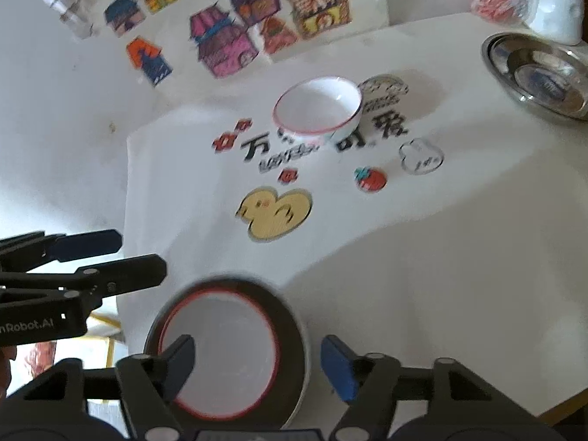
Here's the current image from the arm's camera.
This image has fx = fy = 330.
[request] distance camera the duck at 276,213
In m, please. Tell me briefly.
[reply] Relative to the camera, the duck at 276,213 sits at a depth of 0.297 m.
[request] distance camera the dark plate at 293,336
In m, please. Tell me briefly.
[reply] Relative to the camera, the dark plate at 293,336 sits at a depth of 0.189 m.
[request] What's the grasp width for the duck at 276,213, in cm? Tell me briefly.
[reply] The real-world width of the duck at 276,213 is close to 6.3 cm.
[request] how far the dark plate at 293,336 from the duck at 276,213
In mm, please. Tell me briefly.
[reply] From the dark plate at 293,336 to the duck at 276,213 it is 140 mm.
